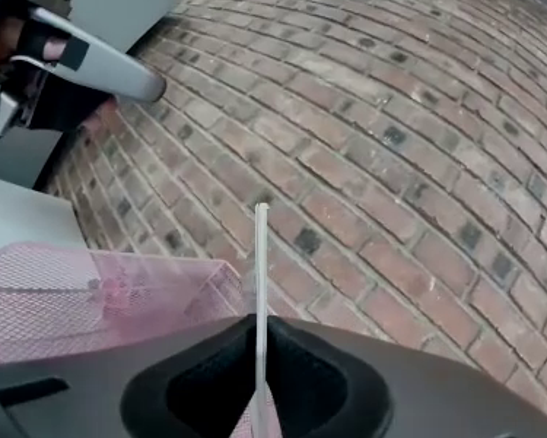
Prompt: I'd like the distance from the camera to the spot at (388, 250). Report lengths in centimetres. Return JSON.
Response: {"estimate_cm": 32}

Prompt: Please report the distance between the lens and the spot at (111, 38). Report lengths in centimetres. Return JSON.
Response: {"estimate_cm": 45}

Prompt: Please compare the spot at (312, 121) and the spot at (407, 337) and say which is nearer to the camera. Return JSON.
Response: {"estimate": "spot at (407, 337)"}

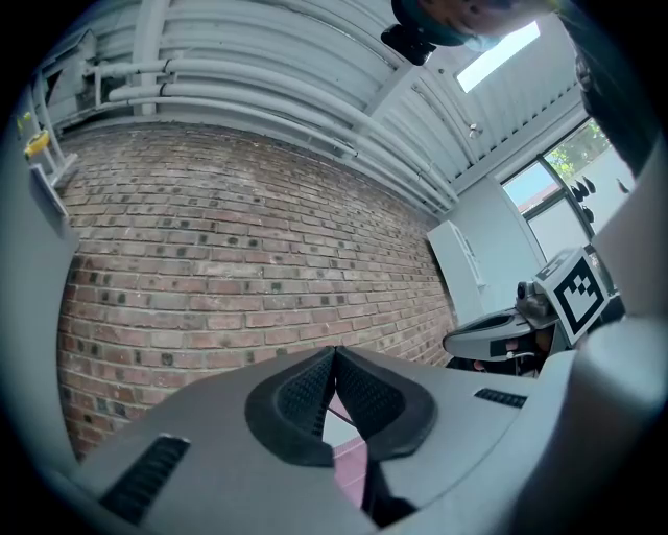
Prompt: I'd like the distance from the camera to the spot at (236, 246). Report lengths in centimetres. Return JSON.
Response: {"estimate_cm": 54}

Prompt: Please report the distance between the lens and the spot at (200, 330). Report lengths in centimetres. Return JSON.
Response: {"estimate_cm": 38}

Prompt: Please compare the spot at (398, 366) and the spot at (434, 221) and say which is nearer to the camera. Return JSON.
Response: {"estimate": "spot at (398, 366)"}

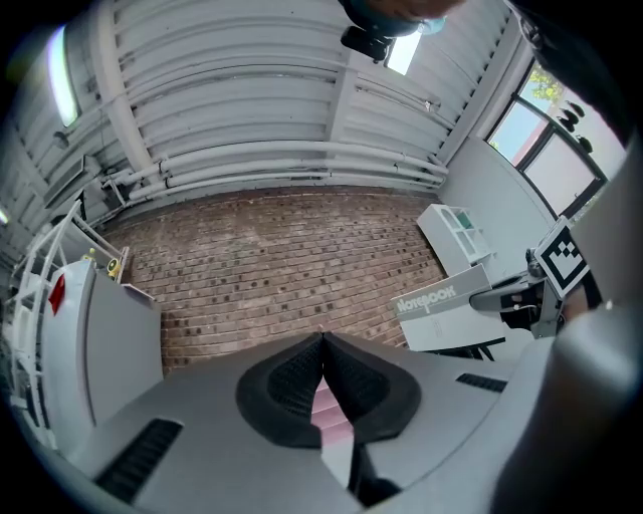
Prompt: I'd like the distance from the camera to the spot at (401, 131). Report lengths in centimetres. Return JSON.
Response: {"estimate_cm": 142}

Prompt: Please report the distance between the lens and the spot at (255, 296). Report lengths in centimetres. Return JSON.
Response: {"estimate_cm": 88}

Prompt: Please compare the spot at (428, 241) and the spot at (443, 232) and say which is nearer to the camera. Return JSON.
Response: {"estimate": "spot at (443, 232)"}

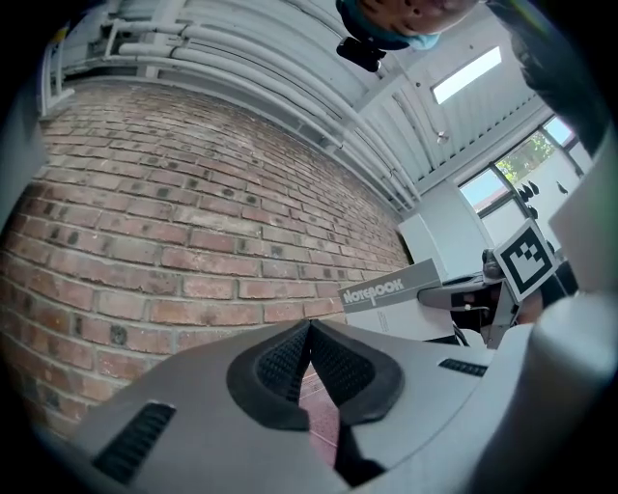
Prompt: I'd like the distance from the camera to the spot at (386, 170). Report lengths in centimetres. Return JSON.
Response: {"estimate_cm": 148}

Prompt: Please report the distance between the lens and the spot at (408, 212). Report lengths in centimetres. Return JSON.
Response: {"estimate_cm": 228}

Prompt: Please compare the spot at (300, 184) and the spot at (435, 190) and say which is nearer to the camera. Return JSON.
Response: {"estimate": "spot at (300, 184)"}

